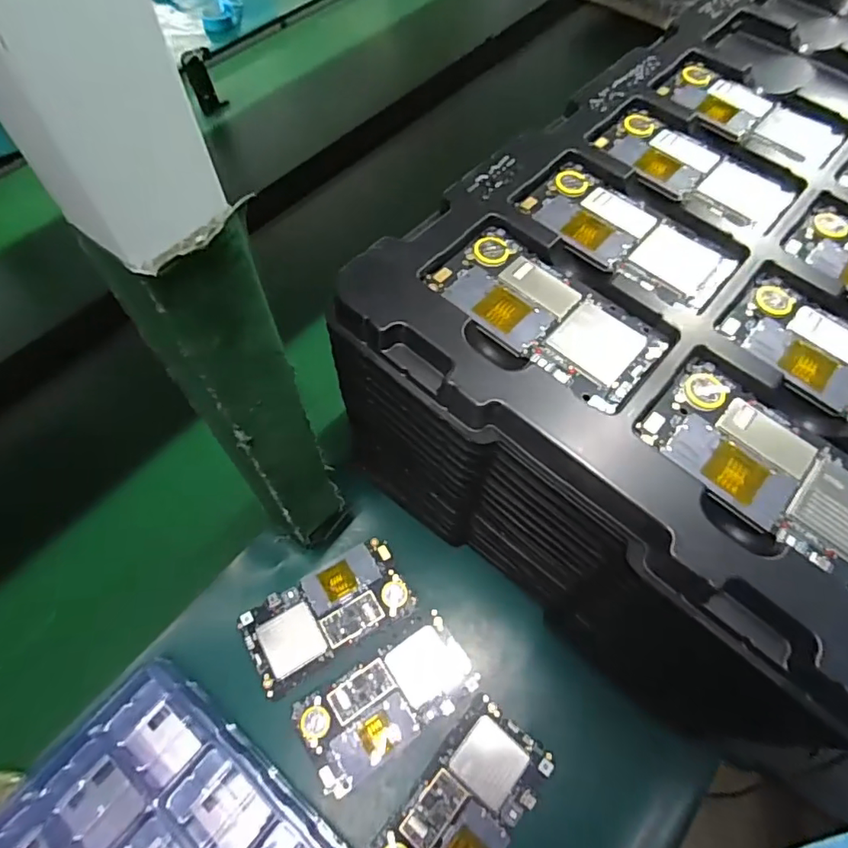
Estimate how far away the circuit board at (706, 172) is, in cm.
35.5
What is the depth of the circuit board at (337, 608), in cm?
41.0
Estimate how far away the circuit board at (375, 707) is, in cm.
38.4
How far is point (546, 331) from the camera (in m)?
0.290
